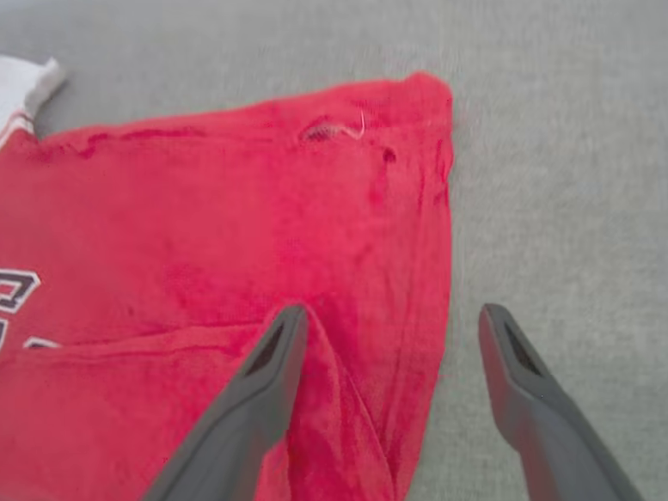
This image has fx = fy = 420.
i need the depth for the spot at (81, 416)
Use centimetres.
19.6
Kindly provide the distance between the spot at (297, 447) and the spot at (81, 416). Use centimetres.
10.2
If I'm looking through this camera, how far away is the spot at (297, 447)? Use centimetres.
16.1
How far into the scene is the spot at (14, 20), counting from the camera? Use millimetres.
416
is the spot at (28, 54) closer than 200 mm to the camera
no
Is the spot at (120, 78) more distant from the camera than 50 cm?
no
